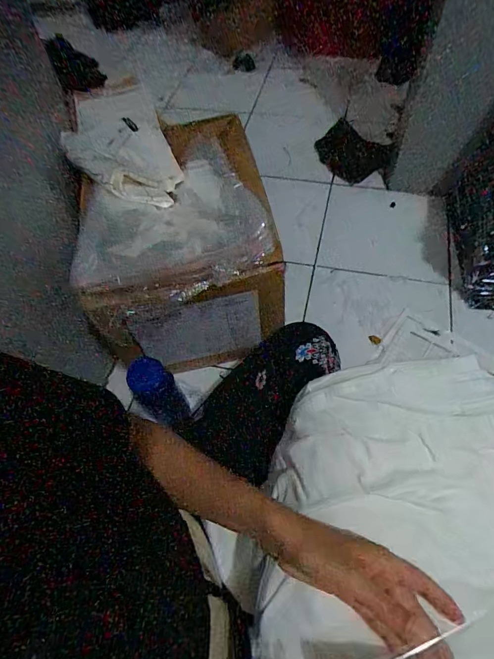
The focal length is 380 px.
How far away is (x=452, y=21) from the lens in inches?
25.98

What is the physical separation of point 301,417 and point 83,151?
0.606m

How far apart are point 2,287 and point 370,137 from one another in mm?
942

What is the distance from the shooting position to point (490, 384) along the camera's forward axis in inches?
14.97

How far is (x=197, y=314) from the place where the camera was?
60.5 centimetres

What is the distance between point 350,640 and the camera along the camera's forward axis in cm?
30.9

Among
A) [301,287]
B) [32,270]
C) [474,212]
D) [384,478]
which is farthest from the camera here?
[301,287]

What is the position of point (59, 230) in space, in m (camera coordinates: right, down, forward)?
(-0.257, -0.135, 0.518)

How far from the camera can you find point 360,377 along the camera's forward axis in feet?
1.382

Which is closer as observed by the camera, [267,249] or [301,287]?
[267,249]

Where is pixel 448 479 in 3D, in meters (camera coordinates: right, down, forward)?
(0.191, 0.143, 0.360)

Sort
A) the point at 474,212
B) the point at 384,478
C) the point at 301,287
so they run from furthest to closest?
the point at 301,287, the point at 474,212, the point at 384,478

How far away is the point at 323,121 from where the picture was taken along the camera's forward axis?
1.028m

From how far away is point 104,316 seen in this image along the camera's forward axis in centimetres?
56.5

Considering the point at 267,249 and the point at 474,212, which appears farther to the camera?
the point at 474,212

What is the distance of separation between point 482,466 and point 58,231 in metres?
0.570

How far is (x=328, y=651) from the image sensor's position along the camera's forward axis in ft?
1.018

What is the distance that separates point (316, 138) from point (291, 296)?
47.8cm

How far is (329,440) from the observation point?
1.324 ft

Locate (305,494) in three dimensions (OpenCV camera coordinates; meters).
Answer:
(0.060, 0.167, 0.384)

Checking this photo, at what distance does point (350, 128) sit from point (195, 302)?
75.5cm

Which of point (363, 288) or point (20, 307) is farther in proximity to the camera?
point (363, 288)

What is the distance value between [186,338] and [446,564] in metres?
0.476
